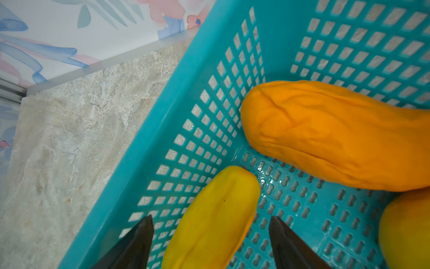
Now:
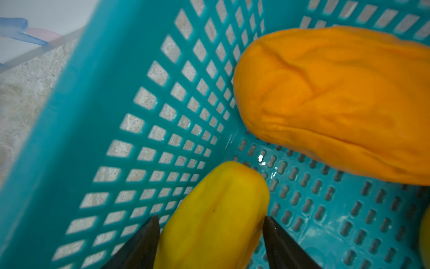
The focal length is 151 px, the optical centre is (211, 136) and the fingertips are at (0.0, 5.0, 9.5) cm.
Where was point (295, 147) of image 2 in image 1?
[284, 159]
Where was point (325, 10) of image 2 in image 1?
[307, 63]
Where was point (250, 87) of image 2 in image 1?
[252, 117]
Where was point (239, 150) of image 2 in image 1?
[243, 161]
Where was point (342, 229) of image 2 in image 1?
[323, 226]
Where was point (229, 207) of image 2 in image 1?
[235, 199]
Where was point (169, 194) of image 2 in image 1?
[191, 190]
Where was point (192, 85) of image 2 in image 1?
[213, 114]
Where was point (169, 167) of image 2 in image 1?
[193, 170]
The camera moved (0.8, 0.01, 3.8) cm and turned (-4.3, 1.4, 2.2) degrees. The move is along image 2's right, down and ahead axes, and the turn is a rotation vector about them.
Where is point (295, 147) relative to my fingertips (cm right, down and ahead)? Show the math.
Same point in image 1: (284, 159)
Lens distortion: small
Without the rotation = (284, 159) rotated by (4.3, -1.4, -2.2) degrees = (280, 145)
Parallax in x = 280 - 295 = -15 px
Pixels from centre = 280 - 211 = 69 px
Depth = (focal length * move right - pixels from centre * move ahead) / parallax = (151 * 0.8 - 69 * 3.8) / (-15) = (120.8 - 262.2) / (-15) = -141.4 / (-15) = 9.4 cm
Right of the camera = (x - centre x) * depth / focal length = (295 - 211) * 9.4 / 151 = 5.2 cm
Down from the camera = (y - centre y) * depth / focal length = (147 - 136) * 9.4 / 151 = 0.7 cm
Offset = (right, down, depth) - fingertips = (5.2, 0.7, 9.4) - (0.0, 5.0, 9.5) = (5.2, -4.3, -0.1) cm
Between the fingers? no
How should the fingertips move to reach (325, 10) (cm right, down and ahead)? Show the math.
Same point in image 1: (307, 63)
Lens distortion: small
Without the rotation = (307, 63) rotated by (4.3, -1.4, -2.2) degrees = (303, 46)
Parallax in y = 46 - 10 = 36 px
Pixels from centre = 46 - 136 = -90 px
Depth = (focal length * move down - pixels from centre * move ahead) / parallax = (151 * 0.01 - (-90) * 3.8) / 36 = (1.51 - (-342)) / 36 = 343.51 / 36 = 9.5 cm
Right of the camera: about 7.2 cm
Down from the camera: about -7.5 cm
Offset = (right, down, depth) - fingertips = (7.2, -7.5, 9.5) - (0.0, 5.0, 9.5) = (7.2, -12.5, 0.0) cm
Between the fingers? no
